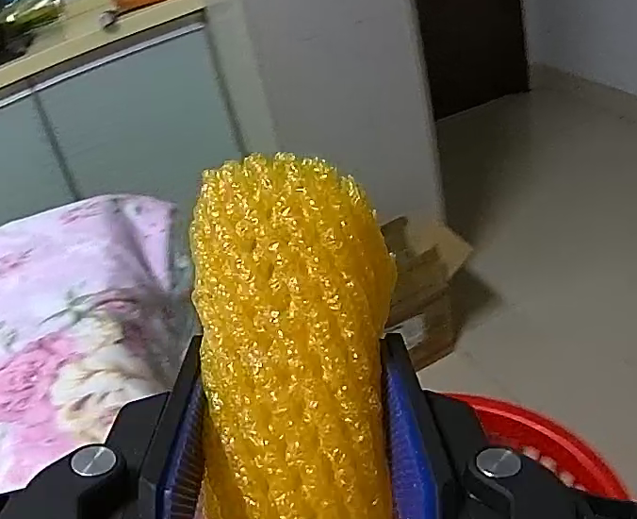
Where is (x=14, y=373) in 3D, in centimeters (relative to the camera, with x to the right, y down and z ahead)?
(-20.2, 8.0, 34.7)

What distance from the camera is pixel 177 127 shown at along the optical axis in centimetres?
118.0

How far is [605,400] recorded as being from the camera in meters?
0.992

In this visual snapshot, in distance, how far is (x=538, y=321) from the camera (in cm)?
120.7

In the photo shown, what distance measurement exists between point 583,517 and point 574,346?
46.09 inches

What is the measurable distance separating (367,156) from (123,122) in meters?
0.504

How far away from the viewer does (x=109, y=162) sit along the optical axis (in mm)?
1153

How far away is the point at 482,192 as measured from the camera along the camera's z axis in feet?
5.468

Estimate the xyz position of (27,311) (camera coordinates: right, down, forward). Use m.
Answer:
(-0.227, 0.044, 0.415)

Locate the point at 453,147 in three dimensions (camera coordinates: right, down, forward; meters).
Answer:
(0.469, -0.380, 1.942)

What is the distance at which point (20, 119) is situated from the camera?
40.54 inches

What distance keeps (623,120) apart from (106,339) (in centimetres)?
200.8

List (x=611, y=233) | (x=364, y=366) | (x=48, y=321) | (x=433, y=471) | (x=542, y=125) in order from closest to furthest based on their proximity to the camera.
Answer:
(x=433, y=471) < (x=364, y=366) < (x=48, y=321) < (x=611, y=233) < (x=542, y=125)

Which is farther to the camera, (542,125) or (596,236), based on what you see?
(542,125)

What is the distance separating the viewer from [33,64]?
39.24 inches

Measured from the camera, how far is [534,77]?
2.243 metres

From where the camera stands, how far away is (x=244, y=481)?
0.321 ft

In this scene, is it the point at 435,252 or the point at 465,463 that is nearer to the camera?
the point at 465,463

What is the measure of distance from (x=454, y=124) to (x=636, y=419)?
141.4 cm

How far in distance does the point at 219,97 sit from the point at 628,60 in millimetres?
1475

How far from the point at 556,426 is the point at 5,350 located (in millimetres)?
360

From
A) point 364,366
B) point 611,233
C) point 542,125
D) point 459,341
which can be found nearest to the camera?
point 364,366

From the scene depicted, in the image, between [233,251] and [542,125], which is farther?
[542,125]
